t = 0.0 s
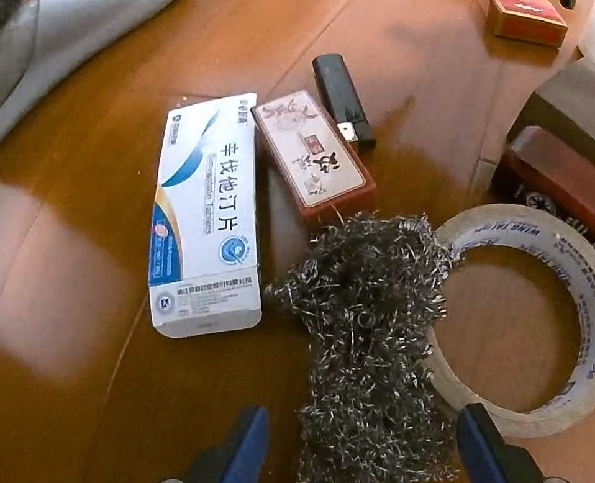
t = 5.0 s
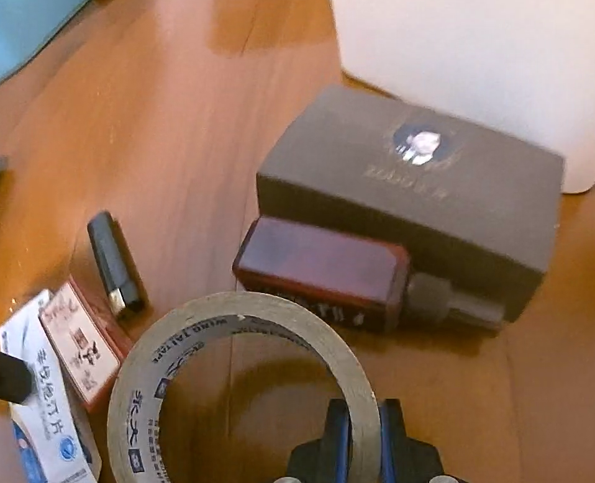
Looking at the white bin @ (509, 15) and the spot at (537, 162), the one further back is the spot at (537, 162).
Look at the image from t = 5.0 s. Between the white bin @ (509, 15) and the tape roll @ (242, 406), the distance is 0.208 metres.
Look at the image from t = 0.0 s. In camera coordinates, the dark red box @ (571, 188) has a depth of 0.128 metres.
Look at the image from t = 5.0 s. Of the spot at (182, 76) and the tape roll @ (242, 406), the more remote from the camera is the spot at (182, 76).
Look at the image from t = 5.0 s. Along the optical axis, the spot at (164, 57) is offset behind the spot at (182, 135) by 0.086 metres.
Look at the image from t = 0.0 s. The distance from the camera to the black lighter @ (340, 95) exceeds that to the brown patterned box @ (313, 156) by 0.034 metres.
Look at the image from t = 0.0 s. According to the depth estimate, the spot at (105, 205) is 0.190 metres from the camera.
